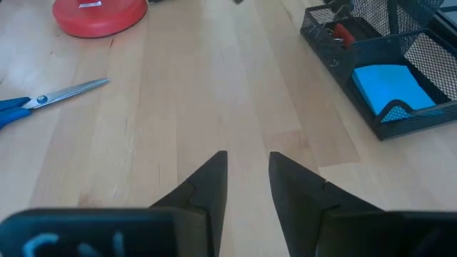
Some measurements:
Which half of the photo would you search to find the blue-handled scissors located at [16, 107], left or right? Left
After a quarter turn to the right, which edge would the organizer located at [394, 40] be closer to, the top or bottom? Bottom
